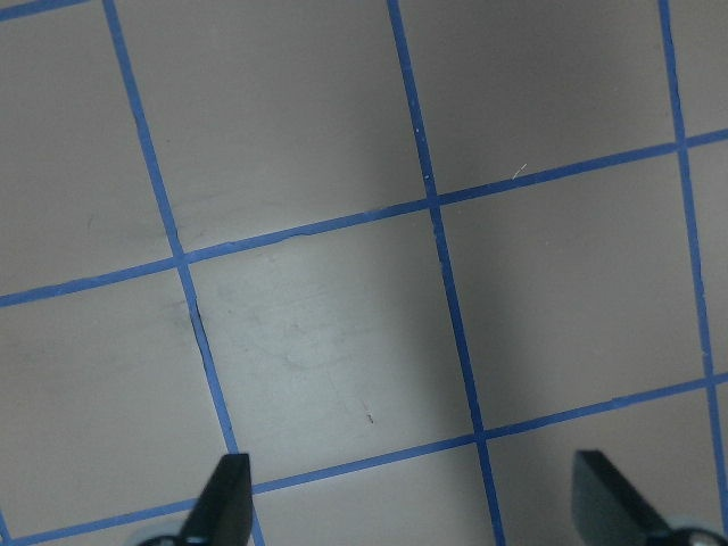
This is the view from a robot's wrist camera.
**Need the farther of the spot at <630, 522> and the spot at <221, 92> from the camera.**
the spot at <221, 92>

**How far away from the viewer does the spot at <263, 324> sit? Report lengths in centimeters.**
about 50.0 centimeters

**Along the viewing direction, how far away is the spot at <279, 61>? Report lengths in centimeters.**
about 46.7 centimeters

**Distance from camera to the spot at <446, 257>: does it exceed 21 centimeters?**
yep

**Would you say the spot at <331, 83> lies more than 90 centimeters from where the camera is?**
nope

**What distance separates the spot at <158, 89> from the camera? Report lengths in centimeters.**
about 46.5 centimeters

